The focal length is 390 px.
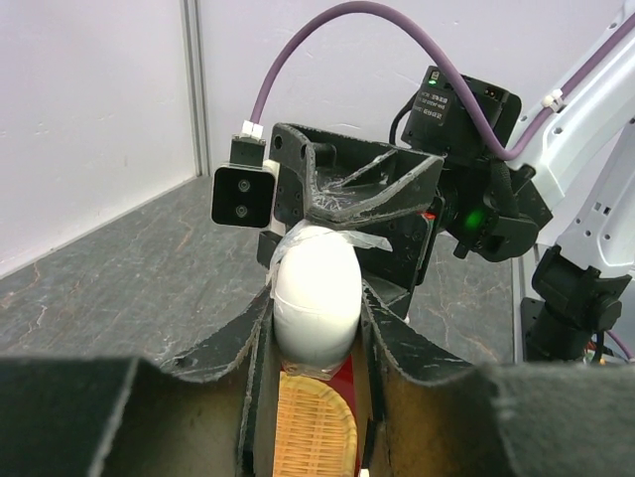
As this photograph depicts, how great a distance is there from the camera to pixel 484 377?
3.6 cm

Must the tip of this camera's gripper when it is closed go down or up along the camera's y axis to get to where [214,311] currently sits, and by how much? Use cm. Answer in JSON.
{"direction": "down", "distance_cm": 8.0}

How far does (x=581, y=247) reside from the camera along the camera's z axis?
41.5cm

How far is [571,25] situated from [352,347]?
0.70 meters

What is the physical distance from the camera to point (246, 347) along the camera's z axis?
83 mm

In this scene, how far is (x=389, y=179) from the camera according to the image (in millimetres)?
183

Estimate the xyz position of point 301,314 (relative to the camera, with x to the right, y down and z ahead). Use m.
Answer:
(-0.006, 0.020, 0.105)

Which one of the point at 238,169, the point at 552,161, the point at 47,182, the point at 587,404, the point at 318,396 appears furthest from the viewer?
the point at 47,182

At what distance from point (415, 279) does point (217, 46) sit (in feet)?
2.63

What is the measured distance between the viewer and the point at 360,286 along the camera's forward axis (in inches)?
4.67

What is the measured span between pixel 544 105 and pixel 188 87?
2.532 ft

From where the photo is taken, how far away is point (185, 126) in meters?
0.89

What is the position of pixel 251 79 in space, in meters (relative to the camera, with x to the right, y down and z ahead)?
(-0.153, -0.340, 0.825)

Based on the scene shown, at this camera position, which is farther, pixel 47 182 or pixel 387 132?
pixel 387 132

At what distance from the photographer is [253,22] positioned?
76.9 cm

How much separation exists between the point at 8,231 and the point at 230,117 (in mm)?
482

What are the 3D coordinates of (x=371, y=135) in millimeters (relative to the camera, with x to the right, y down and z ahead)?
(97, -209, 781)

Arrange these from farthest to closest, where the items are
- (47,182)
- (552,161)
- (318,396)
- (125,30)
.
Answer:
(125,30) → (47,182) → (318,396) → (552,161)

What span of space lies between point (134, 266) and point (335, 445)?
42.1 centimetres

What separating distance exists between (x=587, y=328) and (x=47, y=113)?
80.1 centimetres

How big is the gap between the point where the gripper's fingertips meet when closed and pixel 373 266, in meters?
0.07

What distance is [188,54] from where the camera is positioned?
0.83 metres

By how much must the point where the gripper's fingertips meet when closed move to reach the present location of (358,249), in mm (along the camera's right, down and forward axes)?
(21, -13, 66)

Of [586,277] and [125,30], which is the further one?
[125,30]

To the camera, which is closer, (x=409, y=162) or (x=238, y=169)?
(x=409, y=162)

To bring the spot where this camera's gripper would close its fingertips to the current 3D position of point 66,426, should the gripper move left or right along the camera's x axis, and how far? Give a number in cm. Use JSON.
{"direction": "left", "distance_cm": 1.8}

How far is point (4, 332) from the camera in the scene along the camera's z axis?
0.47 m
